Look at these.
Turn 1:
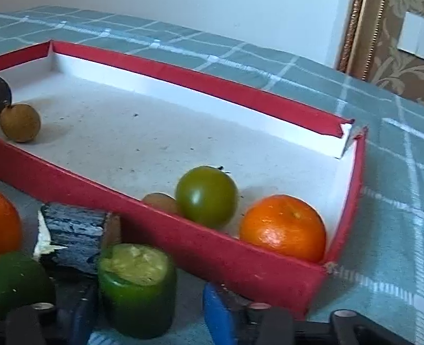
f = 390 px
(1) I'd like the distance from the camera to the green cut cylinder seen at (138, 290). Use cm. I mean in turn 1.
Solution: 13.6
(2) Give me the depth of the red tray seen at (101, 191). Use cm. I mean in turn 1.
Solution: 17.7
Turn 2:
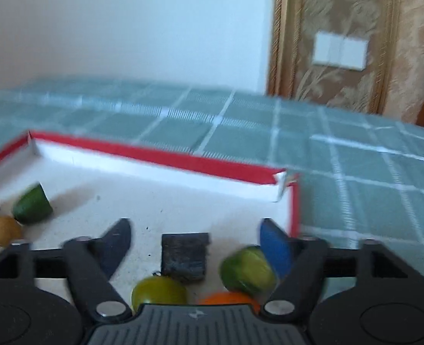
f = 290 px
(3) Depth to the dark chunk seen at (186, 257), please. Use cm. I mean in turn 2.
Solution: 17.9
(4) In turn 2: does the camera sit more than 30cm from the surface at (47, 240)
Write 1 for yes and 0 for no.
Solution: 0
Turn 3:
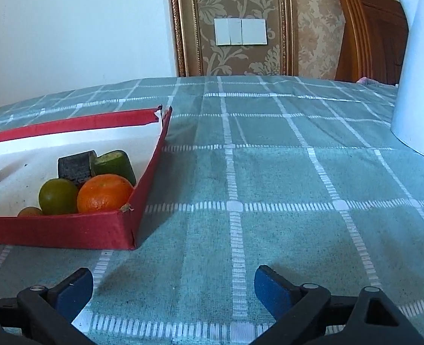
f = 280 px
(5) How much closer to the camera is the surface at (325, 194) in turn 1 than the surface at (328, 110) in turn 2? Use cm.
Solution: 26.1
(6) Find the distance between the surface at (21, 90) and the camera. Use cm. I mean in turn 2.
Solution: 55.6
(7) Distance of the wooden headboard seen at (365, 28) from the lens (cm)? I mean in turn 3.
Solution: 85.8
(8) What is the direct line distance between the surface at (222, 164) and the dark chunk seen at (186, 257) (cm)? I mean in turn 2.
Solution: 12.2
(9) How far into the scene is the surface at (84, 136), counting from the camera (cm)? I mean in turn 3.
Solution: 33.0
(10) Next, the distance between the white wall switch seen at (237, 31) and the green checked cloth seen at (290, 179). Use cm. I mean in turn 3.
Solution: 73.0
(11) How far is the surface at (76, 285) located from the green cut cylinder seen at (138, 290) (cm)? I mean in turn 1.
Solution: 2.9
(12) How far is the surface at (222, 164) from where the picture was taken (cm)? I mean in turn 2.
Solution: 28.1
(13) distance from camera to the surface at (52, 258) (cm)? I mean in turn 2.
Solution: 7.8
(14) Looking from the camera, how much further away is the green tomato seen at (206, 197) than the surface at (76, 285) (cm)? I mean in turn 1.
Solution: 5.5
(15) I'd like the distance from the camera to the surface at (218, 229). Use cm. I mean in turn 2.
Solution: 24.5
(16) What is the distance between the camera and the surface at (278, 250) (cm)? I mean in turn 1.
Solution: 17.7
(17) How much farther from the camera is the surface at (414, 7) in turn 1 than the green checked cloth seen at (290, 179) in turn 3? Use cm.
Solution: 47.8
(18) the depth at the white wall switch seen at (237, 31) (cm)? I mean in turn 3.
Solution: 82.3
